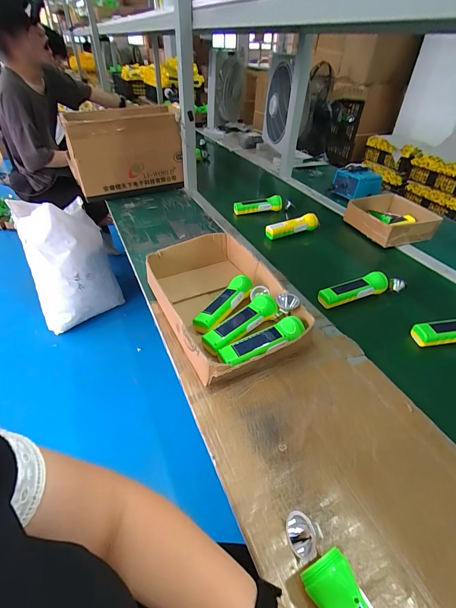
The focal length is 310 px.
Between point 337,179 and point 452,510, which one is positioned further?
point 337,179

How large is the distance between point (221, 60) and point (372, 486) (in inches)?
83.39

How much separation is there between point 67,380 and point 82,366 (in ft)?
0.28

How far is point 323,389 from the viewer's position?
20.77 inches

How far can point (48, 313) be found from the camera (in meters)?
1.50

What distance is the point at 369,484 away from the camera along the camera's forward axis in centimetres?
41.7

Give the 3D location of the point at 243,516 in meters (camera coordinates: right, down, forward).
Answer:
(0.019, 0.265, 0.384)

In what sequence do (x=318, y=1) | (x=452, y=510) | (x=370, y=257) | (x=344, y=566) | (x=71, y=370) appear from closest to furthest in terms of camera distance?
1. (x=344, y=566)
2. (x=452, y=510)
3. (x=318, y=1)
4. (x=370, y=257)
5. (x=71, y=370)

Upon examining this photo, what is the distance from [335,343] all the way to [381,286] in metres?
0.22

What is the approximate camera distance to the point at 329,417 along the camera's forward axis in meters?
0.49

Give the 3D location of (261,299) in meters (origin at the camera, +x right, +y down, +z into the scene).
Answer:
(0.066, -0.010, 0.617)

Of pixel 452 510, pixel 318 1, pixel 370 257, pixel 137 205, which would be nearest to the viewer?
pixel 452 510

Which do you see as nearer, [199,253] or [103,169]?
[199,253]

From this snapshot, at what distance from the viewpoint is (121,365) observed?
1.43 meters

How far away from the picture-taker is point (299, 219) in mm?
957

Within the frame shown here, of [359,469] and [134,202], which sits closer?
[359,469]

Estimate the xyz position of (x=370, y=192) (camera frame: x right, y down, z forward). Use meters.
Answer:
(0.538, -0.420, 1.163)

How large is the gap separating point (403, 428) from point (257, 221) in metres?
0.79

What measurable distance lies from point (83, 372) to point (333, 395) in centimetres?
127.1

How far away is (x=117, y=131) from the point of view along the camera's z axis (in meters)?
1.02

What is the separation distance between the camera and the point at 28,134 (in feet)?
3.99

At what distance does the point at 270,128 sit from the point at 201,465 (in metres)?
1.54

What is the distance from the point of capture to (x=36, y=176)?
141.5cm
